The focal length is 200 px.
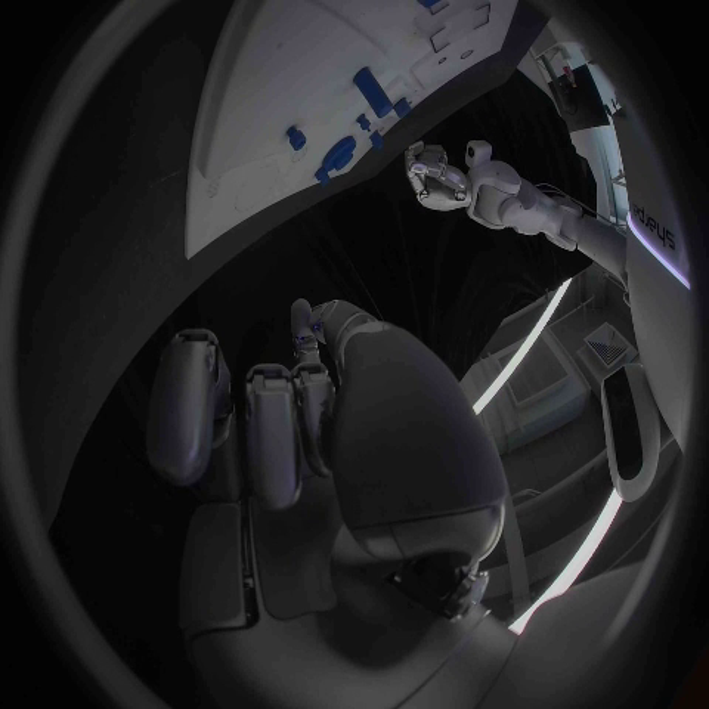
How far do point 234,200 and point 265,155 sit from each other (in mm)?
67

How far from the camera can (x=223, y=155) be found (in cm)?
9.0

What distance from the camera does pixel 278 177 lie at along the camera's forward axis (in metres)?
0.20

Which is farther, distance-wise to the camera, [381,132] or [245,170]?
[381,132]

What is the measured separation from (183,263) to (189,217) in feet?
0.26

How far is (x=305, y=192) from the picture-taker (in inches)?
12.70

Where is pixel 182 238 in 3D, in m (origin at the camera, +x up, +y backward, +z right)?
(0.094, -0.144, -0.171)

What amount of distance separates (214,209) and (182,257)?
6.7 centimetres

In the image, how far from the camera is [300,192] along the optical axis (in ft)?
1.01

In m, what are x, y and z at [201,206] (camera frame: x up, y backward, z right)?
(0.107, -0.129, -0.134)

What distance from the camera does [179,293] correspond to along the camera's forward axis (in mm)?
214

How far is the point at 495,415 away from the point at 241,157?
6.958 feet

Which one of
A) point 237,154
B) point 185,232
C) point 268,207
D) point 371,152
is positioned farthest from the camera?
point 371,152

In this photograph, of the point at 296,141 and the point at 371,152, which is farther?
the point at 371,152

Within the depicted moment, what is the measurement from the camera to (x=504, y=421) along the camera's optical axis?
1.52 m

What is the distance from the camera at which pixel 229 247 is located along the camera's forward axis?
259 mm

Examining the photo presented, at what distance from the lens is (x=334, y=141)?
0.22 m

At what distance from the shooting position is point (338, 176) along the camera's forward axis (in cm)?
37.9

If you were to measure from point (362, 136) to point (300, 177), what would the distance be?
13.1 cm

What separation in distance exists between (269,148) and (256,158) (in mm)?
14

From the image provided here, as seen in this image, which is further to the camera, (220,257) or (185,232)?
(220,257)

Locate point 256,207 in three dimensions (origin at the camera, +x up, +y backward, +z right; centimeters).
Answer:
(15.9, -22.3, -12.8)

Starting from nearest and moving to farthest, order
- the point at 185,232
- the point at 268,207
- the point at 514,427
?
1. the point at 185,232
2. the point at 268,207
3. the point at 514,427
